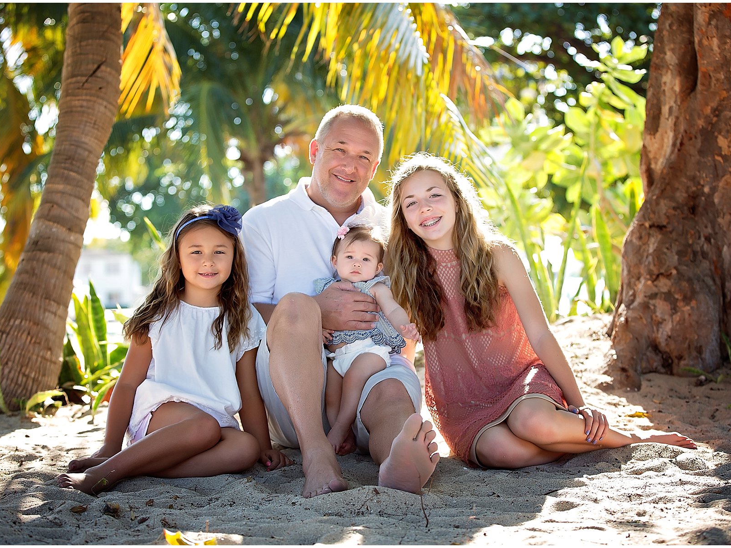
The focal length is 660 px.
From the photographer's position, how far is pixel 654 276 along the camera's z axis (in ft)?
11.5

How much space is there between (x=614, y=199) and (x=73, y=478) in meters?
5.12

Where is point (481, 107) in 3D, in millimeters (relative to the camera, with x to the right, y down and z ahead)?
(924, -1327, 5232)

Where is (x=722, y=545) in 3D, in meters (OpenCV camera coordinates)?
(0.81, 0.62, 1.49)

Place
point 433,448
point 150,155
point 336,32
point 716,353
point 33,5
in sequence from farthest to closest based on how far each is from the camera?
point 150,155 → point 33,5 → point 336,32 → point 716,353 → point 433,448

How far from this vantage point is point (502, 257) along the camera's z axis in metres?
2.59

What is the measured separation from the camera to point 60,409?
3709mm

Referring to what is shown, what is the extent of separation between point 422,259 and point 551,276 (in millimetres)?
2664

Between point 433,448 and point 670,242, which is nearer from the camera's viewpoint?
point 433,448

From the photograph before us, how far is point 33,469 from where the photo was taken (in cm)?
241

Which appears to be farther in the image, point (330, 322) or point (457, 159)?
point (457, 159)

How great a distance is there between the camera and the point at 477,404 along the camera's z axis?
8.31 ft

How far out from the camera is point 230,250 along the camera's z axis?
2.61 meters

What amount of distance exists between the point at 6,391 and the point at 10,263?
8.01m

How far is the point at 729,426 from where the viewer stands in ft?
8.93

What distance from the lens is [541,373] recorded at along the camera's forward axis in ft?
8.14

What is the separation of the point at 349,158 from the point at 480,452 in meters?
1.37

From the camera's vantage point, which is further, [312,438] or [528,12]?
[528,12]

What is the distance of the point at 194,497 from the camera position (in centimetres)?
204

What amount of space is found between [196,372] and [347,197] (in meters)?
1.01

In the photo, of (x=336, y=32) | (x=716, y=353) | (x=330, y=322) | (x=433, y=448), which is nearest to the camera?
(x=433, y=448)

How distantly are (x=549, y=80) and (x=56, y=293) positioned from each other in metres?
10.5

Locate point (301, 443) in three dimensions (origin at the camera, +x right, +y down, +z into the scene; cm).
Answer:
(-21, 56, 218)
